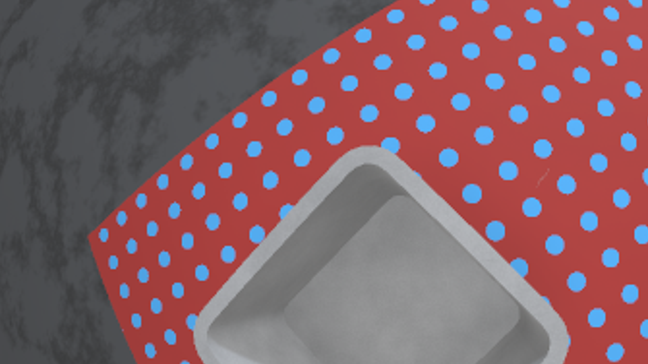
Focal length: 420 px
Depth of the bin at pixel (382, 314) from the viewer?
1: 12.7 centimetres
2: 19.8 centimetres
2
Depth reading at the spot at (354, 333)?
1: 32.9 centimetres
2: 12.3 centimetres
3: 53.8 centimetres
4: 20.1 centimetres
4
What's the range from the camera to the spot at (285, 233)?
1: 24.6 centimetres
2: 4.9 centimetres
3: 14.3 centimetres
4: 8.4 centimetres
3
